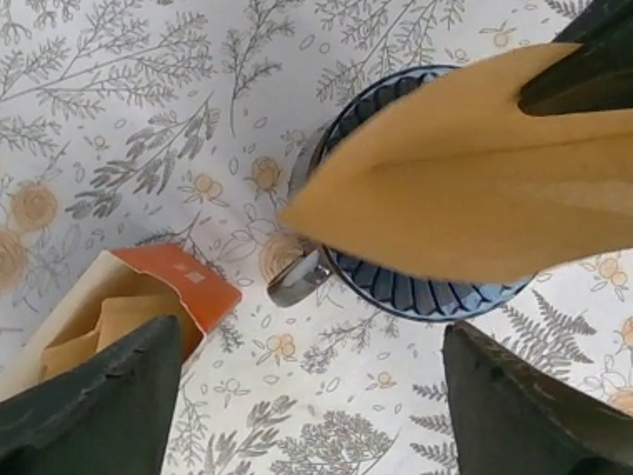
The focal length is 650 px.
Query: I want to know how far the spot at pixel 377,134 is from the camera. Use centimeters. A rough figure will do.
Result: 17 centimeters
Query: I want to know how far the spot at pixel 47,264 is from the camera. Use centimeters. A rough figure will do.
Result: 40 centimeters
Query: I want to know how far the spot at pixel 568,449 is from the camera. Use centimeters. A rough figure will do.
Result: 8 centimeters
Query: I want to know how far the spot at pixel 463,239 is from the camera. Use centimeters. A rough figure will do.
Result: 17 centimeters
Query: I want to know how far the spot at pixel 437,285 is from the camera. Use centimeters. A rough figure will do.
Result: 25 centimeters
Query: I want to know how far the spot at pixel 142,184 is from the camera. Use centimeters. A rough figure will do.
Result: 40 centimeters
